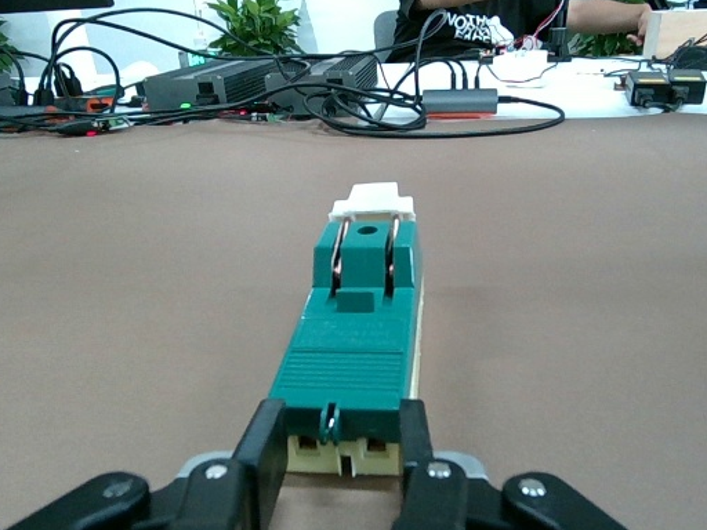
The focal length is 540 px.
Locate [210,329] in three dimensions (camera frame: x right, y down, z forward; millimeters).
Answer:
(-68, 31, 260)

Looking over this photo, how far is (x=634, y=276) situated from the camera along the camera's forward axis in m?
0.273

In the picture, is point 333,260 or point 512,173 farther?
point 512,173

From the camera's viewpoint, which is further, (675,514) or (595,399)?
(595,399)

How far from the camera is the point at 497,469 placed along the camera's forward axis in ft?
0.561

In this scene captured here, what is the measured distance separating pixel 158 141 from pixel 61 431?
48.1 cm

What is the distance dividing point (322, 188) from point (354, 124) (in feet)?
0.707

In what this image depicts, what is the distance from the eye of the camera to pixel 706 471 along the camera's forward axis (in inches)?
6.40

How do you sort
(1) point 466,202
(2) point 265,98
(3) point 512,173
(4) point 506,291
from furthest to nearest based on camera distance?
(2) point 265,98 → (3) point 512,173 → (1) point 466,202 → (4) point 506,291

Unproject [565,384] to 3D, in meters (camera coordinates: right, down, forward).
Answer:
(0.082, 0.046, 0.204)

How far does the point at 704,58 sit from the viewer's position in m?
0.914

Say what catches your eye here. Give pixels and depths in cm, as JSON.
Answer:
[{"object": "green switch", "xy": [352, 358], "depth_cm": 18.0}]

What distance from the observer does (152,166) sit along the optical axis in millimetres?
528

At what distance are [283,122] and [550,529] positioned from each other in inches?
24.64

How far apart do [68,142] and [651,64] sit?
40.03 inches

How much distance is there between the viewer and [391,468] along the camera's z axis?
166 millimetres

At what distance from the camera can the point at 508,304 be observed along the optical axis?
259mm

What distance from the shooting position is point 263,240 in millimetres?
349
